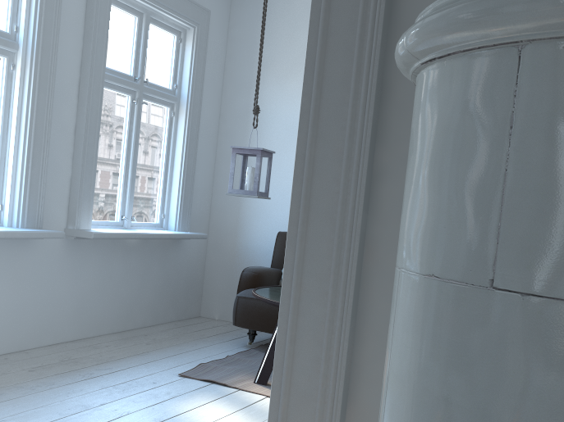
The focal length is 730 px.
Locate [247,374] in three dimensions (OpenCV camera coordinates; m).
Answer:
(-0.21, 0.98, 4.32)

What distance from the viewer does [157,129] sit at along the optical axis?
18.4 ft

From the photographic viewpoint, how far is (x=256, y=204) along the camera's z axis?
614 cm

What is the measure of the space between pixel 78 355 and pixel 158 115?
204cm

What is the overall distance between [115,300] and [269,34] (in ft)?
8.45

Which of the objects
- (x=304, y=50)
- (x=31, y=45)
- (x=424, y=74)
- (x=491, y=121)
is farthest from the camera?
(x=304, y=50)

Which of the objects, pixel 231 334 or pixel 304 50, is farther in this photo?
pixel 304 50

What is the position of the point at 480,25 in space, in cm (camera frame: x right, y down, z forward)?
(25, -24, 95)

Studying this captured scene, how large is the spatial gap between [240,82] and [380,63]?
476cm

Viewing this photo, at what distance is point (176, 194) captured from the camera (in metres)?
5.73

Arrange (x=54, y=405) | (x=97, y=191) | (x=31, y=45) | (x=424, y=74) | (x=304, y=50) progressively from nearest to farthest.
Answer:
(x=424, y=74), (x=54, y=405), (x=31, y=45), (x=97, y=191), (x=304, y=50)

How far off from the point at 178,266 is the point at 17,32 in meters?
2.39

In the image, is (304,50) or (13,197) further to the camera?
(304,50)

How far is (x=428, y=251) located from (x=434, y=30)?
0.31 meters

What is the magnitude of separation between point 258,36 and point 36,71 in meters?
2.45

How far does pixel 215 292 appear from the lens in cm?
627

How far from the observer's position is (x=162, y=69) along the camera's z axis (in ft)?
18.3

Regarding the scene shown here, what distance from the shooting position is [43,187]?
14.1 feet

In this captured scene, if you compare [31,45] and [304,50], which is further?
[304,50]

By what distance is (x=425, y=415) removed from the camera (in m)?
1.01

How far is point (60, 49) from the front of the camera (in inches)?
174

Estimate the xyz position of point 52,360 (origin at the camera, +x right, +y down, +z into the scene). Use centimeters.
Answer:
(-134, 87, 418)

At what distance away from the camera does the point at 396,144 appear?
161cm
